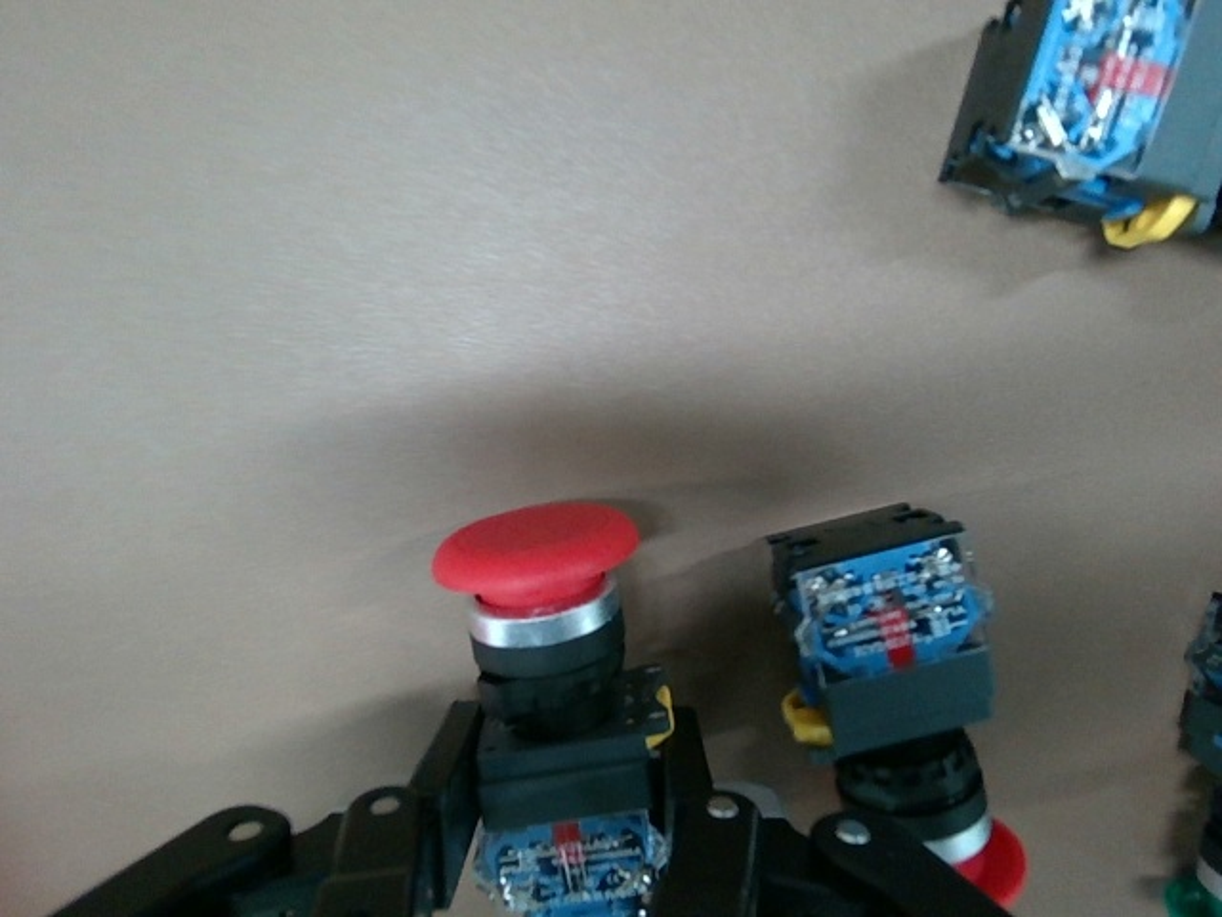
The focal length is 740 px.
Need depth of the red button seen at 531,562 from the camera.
13.6 centimeters.
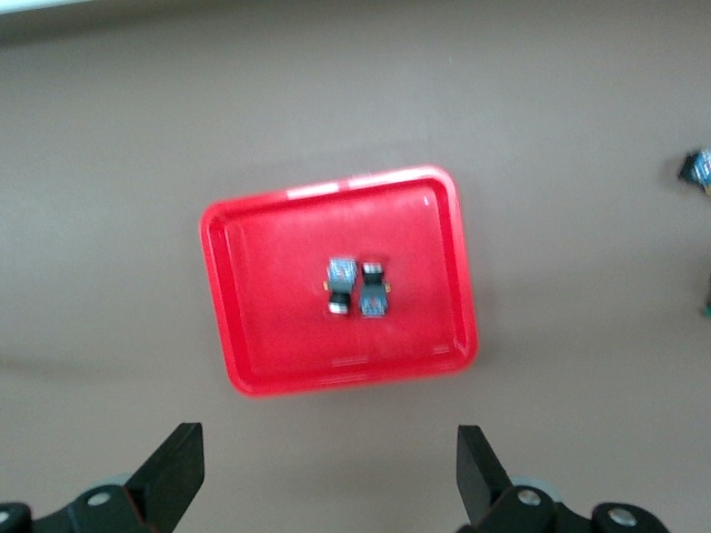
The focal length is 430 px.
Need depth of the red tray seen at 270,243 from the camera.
58.0 centimeters.
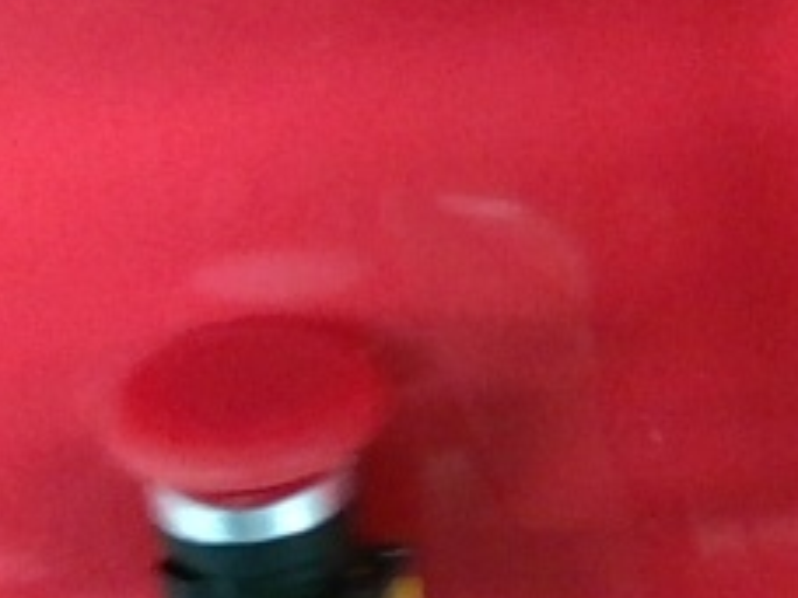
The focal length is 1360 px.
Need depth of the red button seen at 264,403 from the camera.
20.3 centimeters.
